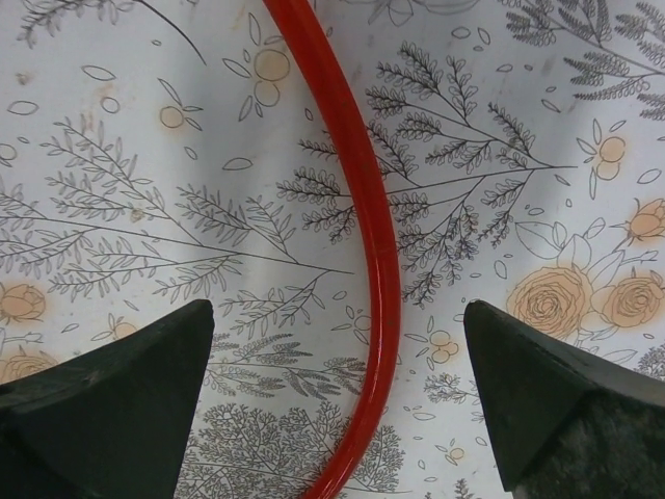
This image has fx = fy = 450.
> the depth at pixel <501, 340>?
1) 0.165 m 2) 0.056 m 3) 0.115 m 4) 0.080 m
3)
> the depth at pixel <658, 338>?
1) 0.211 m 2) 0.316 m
1)
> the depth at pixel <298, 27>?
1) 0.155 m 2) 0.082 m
1)
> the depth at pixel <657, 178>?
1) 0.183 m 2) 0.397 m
1)
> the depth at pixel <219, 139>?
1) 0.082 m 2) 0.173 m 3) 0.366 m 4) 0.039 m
2)
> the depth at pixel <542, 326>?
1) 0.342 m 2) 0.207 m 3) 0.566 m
2)
